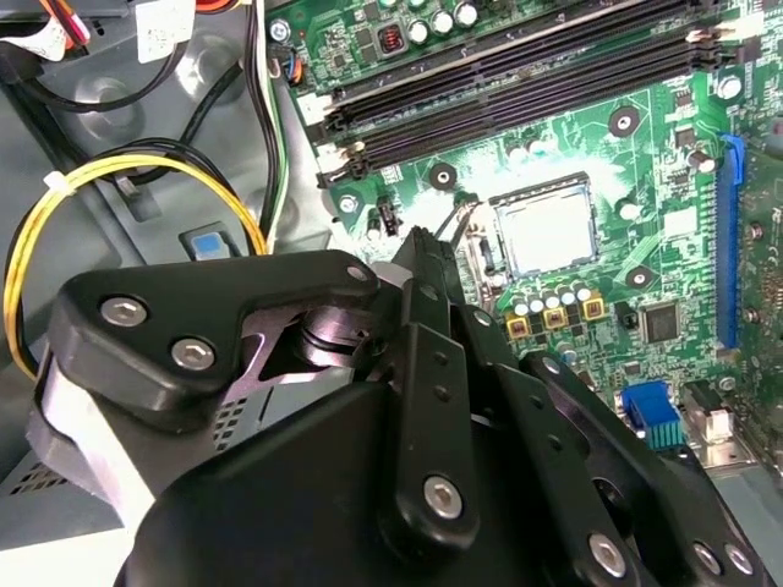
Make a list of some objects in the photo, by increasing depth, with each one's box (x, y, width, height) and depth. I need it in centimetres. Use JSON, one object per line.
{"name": "black cable", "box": [21, 43, 166, 71], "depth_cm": 14.6}
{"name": "black cable", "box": [94, 137, 142, 60], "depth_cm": 16.2}
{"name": "black cable", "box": [4, 204, 35, 169], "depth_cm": 16.3}
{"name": "black RAM slot", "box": [335, 0, 315, 106], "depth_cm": 16.9}
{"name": "black RAM slot", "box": [327, 0, 363, 131], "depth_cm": 18.3}
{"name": "black cable", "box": [243, 0, 37, 235], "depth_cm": 18.4}
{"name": "black RAM slot", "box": [361, 35, 328, 122], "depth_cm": 18.7}
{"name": "blue expansion slot", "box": [716, 135, 29, 214], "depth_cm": 19.0}
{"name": "green motherboard", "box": [269, 0, 514, 467], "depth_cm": 20.5}
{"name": "black cable", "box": [130, 62, 112, 124], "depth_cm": 20.8}
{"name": "blue expansion slot", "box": [620, 380, 65, 70], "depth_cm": 24.9}

